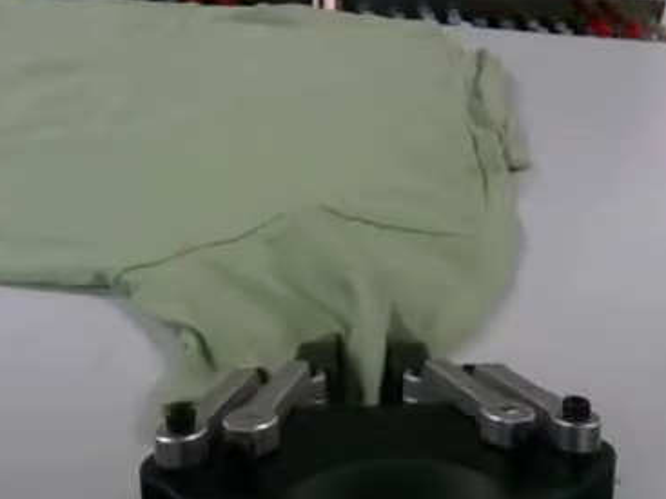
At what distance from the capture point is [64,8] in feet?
1.994

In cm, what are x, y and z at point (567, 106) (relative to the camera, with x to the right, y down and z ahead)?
(18.6, -11.3, 46.5)

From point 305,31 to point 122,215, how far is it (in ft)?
1.101

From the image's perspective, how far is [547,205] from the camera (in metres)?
0.337

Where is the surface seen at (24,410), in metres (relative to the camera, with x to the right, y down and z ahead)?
(-0.105, 0.055, 0.212)

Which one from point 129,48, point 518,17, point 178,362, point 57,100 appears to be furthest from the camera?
point 518,17

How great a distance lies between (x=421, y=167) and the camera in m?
0.360

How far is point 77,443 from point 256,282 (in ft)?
0.290

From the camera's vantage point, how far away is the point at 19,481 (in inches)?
7.43

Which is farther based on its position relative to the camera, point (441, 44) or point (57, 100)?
point (441, 44)

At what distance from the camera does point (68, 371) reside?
0.739 feet

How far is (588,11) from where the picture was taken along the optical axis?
1.522 metres

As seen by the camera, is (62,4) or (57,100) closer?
(57,100)

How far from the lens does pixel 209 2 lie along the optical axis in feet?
4.752

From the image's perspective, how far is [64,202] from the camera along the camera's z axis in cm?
31.7

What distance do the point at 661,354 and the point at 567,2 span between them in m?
1.571

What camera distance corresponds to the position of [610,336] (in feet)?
0.814

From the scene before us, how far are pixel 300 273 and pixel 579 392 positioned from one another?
0.122 m

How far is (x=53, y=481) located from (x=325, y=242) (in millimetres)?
135

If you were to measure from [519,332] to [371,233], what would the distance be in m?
0.085

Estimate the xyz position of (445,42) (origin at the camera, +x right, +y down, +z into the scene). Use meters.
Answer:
(0.108, -0.196, 0.570)

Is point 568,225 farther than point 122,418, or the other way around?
point 568,225

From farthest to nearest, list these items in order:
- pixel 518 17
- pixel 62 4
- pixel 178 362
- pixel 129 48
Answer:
pixel 518 17
pixel 62 4
pixel 129 48
pixel 178 362
